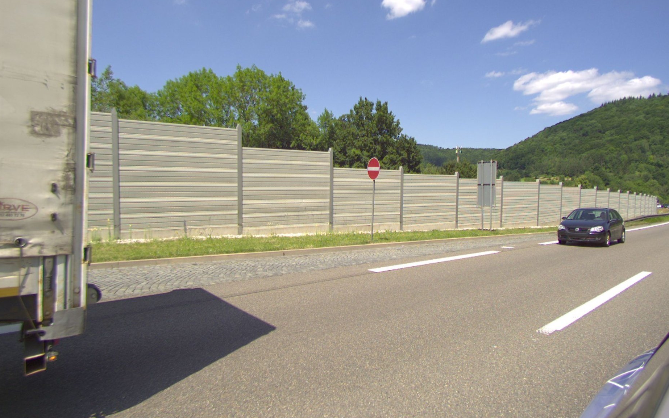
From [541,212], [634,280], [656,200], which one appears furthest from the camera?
[656,200]

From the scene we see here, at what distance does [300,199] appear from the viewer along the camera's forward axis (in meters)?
14.8

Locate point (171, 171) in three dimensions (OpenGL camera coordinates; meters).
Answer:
(-5.58, 1.24, -12.22)

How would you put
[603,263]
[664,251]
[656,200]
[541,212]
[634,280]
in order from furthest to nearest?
[656,200], [541,212], [664,251], [603,263], [634,280]

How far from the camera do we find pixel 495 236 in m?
16.3

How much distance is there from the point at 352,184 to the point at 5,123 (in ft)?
46.8

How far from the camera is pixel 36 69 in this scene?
2.16 m

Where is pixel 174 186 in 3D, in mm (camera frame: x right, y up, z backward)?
(-5525, 745, -12290)

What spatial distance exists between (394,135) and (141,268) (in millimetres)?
49076

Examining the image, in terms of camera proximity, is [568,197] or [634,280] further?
[568,197]

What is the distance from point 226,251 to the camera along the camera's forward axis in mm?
9489

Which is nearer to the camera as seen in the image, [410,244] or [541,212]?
[410,244]

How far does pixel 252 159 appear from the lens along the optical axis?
13.6 m

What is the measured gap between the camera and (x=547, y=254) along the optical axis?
10798 millimetres

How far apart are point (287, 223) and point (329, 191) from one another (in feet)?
7.48

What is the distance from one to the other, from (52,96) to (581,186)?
111ft

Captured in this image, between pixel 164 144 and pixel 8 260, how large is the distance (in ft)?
35.8

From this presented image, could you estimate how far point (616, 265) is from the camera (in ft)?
29.5

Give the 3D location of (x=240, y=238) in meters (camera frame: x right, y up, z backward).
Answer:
(-3.22, -0.96, -12.30)

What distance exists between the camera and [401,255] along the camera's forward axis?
10.5 meters

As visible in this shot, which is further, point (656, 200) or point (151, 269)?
point (656, 200)

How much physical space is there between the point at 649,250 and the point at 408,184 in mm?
9159

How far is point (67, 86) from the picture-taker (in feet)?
7.45
